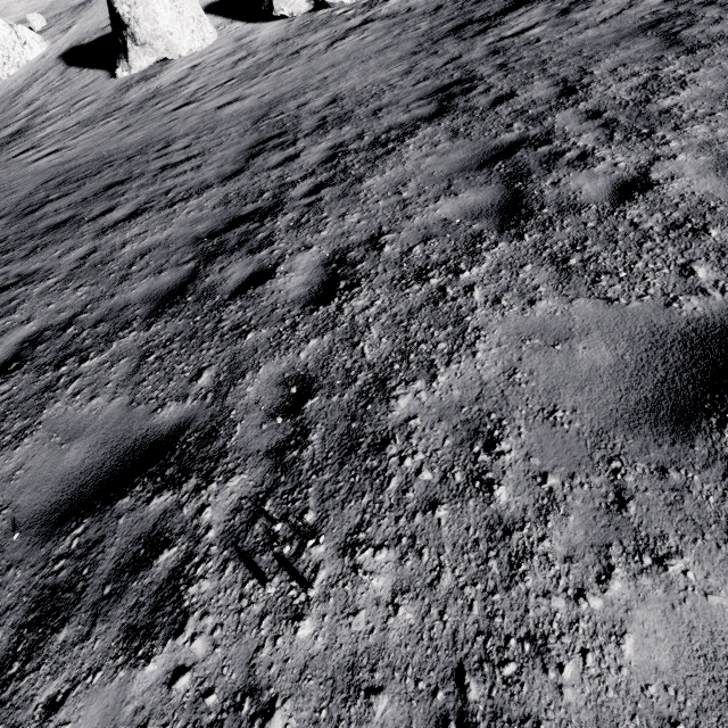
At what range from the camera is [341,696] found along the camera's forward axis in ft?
5.33

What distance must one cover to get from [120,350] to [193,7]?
24.6m

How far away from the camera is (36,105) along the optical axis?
22.1 meters

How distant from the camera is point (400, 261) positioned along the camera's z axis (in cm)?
381

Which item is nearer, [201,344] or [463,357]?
[463,357]

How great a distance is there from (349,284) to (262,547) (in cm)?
251

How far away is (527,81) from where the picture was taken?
6906mm

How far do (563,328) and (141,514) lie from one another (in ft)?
10.8

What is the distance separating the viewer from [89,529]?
2.53 metres

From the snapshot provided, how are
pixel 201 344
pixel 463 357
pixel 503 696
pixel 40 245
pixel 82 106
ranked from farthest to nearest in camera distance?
1. pixel 82 106
2. pixel 40 245
3. pixel 201 344
4. pixel 463 357
5. pixel 503 696

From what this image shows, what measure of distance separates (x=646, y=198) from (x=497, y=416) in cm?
297

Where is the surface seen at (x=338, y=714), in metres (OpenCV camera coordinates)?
(-0.11, 1.53, 1.59)

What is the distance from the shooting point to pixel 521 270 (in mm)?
3254

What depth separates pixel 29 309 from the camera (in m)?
5.34

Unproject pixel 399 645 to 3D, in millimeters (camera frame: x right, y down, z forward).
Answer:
(167, 1310, 1694)

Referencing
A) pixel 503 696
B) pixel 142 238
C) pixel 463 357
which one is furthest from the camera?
pixel 142 238

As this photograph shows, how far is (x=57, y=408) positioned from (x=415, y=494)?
361cm

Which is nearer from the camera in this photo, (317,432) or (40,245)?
(317,432)

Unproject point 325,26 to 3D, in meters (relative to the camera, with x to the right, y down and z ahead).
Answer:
(-1.73, -15.33, 16.55)

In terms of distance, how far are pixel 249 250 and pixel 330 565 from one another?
13.4 feet

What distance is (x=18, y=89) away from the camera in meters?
27.9

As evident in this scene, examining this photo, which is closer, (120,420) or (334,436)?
(334,436)

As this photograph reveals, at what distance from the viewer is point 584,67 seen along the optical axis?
6652mm
